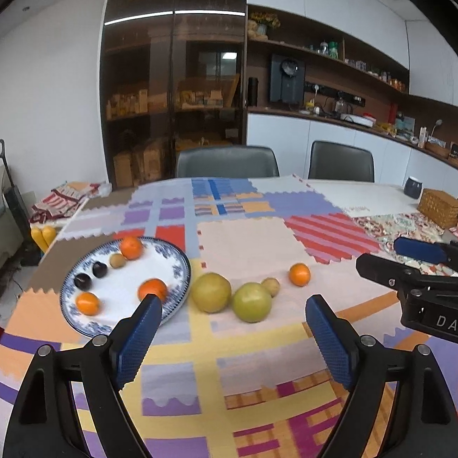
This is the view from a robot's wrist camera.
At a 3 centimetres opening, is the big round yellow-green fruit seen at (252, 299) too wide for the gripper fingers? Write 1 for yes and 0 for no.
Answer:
1
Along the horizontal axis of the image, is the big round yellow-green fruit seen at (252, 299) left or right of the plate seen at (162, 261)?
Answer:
Right
